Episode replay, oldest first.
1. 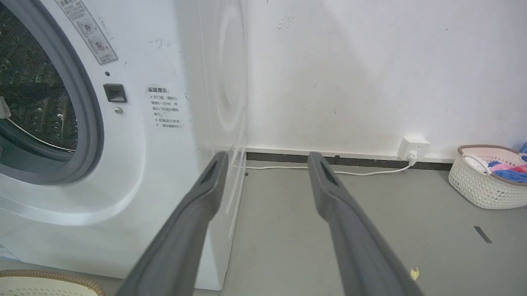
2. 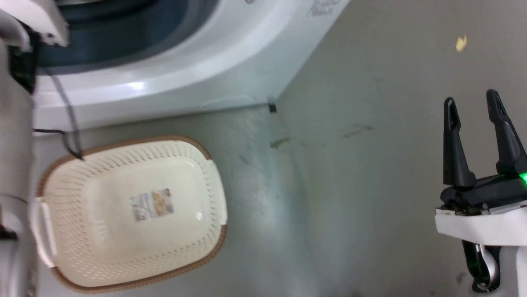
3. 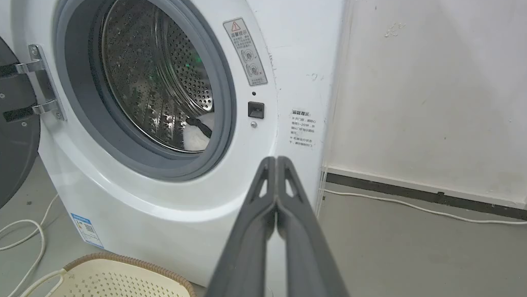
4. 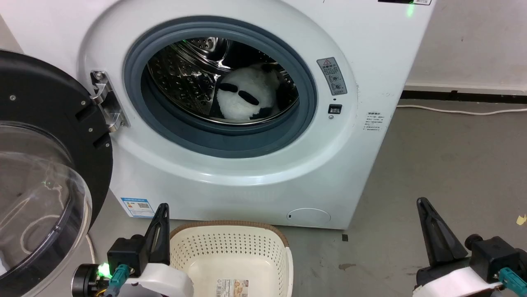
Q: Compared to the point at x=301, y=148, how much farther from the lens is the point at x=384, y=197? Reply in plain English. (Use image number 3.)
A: The camera's distance to the point at x=384, y=197 is greater than its distance to the point at x=301, y=148 by 553 mm.
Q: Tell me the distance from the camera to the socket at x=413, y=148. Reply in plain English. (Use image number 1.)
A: The distance from the camera to the socket at x=413, y=148 comes out to 808 mm.
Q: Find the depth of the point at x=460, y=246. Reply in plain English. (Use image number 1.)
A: The point at x=460, y=246 is at a depth of 581 mm.
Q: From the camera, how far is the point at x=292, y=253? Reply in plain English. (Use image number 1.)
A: The camera sees the point at x=292, y=253 at a depth of 567 mm.
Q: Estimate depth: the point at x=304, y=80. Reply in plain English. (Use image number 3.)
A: Seen from the camera, the point at x=304, y=80 lies at a depth of 280 mm.
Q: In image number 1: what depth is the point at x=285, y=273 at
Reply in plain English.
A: The distance from the camera to the point at x=285, y=273 comes out to 522 mm.
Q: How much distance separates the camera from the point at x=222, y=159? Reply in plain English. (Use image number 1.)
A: Looking through the camera, the point at x=222, y=159 is about 104 mm away.
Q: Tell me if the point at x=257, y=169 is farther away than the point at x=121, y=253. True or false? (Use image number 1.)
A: true
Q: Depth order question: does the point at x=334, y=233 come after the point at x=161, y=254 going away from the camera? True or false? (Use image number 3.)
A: true
